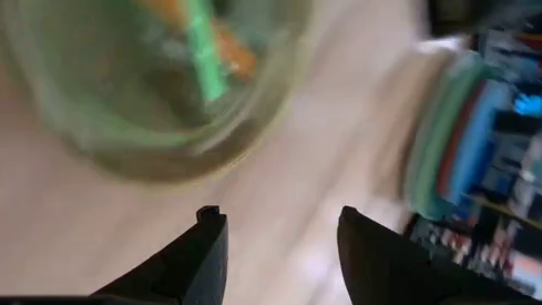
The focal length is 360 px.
Input: Estimate how far from the lens the point at (503, 243) is. Give it in m. Digits only.
Output: 2.790
Input: closer one? the plate located at (146, 58) / the point at (261, 262)
Output: plate located at (146, 58)
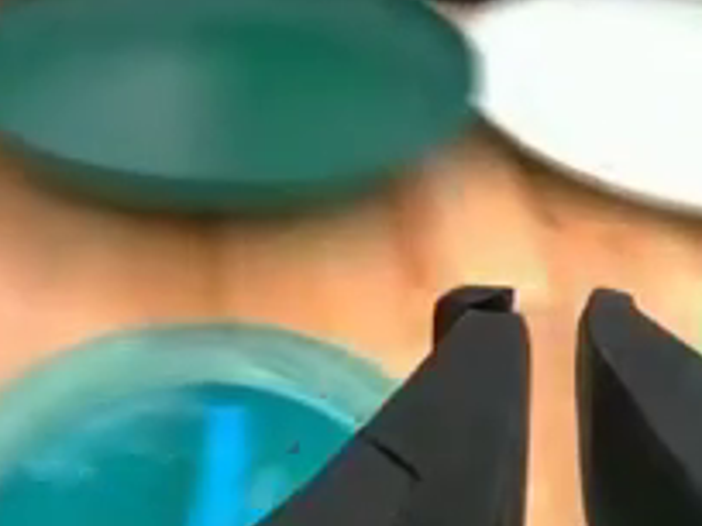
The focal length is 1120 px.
Input: Estimate how far from the lens the teal plate located at (139, 455) is. Give it in m. Digits only.
Output: 0.368
Input: closer one? the point at (1, 431) / the point at (641, 421)
Output: point at (641, 421)
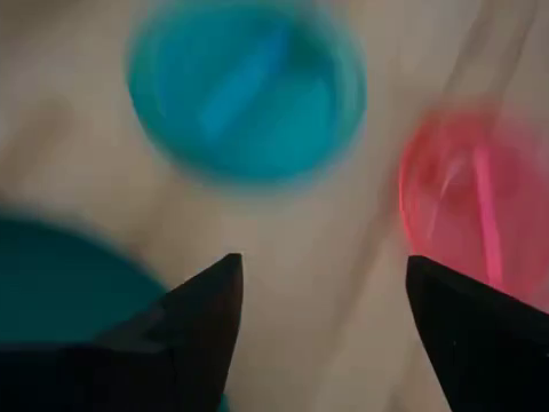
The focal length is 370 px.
Input: Estimate how far from the lens the teal plate located at (248, 85) is. Give it in m. Digits only.
Output: 0.250
Input: closer one? the point at (36, 247) / the point at (347, 102)
Output: point at (36, 247)
